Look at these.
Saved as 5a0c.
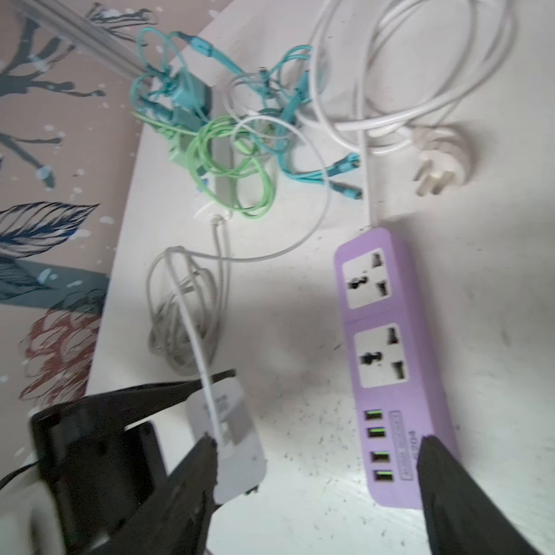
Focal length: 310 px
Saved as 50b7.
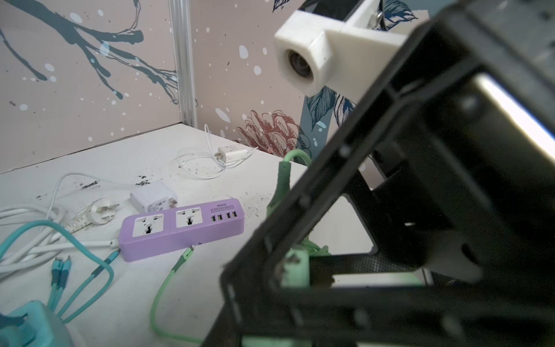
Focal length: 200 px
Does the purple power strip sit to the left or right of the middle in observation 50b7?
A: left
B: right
A: left
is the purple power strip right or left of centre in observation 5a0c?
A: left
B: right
B: right
